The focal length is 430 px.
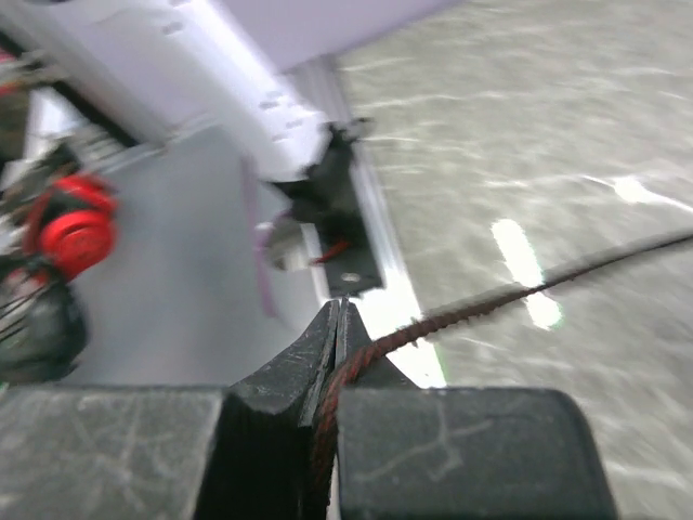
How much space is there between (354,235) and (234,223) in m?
0.182

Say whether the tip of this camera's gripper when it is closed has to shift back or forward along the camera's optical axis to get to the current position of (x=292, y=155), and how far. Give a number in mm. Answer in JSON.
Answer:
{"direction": "forward", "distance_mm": 209}

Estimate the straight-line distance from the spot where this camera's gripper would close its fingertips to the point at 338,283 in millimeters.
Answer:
345

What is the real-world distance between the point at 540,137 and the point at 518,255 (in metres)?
0.152

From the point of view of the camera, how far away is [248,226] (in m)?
0.572

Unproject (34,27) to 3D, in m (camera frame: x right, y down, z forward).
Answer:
(-0.381, -0.274, 0.502)

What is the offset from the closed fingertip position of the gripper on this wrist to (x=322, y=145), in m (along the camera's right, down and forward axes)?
(-0.024, -0.118, 0.231)

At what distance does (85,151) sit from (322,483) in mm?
840

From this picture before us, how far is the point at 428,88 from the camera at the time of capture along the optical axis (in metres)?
0.575

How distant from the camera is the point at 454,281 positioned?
0.459 meters

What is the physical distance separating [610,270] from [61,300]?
0.645 metres

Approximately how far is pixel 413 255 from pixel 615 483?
278 mm

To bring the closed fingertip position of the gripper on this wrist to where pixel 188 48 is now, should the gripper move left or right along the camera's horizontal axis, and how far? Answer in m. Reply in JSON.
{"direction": "left", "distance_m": 0.104}

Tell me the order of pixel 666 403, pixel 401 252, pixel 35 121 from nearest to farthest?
pixel 666 403 < pixel 401 252 < pixel 35 121

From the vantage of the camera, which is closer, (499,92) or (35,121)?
(499,92)

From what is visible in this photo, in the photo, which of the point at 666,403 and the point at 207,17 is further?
the point at 666,403

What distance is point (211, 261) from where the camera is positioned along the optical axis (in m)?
0.569

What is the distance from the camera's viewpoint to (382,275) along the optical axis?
1.591 feet

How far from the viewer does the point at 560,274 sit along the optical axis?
425mm

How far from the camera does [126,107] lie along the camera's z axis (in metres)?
0.628

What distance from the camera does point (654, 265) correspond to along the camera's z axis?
0.403 meters

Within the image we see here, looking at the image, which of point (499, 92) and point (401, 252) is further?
point (499, 92)

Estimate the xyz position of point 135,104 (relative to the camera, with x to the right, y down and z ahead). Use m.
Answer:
(-0.329, -0.230, 0.635)

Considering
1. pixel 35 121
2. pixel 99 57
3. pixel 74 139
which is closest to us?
pixel 99 57

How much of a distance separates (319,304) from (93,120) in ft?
1.560

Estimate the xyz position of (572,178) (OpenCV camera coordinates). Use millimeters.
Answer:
(238, -87, 462)

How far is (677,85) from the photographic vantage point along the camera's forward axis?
466 millimetres
